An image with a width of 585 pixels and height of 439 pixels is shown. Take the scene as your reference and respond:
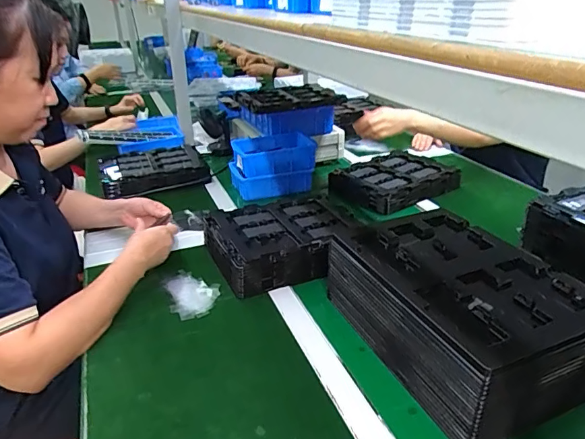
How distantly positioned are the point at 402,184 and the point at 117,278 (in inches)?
27.78

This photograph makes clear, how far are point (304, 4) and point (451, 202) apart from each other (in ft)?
1.962

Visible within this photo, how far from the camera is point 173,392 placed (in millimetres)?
593

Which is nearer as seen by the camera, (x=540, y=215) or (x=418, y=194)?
(x=540, y=215)

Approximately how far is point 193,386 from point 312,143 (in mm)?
722

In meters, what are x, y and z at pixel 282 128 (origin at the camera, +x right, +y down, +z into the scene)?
(-0.027, -0.252, 1.260)

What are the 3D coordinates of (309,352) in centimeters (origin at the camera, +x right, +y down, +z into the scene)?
(2.5, 19.2, 65.3)

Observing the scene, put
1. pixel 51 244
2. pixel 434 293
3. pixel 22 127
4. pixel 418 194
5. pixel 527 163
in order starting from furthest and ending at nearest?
pixel 527 163 > pixel 418 194 > pixel 51 244 > pixel 22 127 > pixel 434 293

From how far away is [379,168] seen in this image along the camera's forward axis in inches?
48.07

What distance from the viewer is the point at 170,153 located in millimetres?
1311

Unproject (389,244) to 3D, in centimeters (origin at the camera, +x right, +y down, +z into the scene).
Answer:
(15.3, 4.0, 71.7)

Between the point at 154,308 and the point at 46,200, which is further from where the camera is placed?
the point at 46,200

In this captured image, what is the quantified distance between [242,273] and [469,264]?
35.9 centimetres

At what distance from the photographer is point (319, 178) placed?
1388mm

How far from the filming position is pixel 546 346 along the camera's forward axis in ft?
1.601

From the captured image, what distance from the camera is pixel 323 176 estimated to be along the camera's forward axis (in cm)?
139.0

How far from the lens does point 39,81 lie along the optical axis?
68.0 centimetres

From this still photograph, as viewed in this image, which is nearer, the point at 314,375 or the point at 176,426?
the point at 176,426

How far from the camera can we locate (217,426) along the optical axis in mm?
547

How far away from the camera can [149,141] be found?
1400 millimetres

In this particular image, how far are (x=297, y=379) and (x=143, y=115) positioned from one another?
1.455 m

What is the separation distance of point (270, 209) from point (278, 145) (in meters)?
0.334

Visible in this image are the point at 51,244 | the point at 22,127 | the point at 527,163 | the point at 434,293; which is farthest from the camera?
the point at 527,163
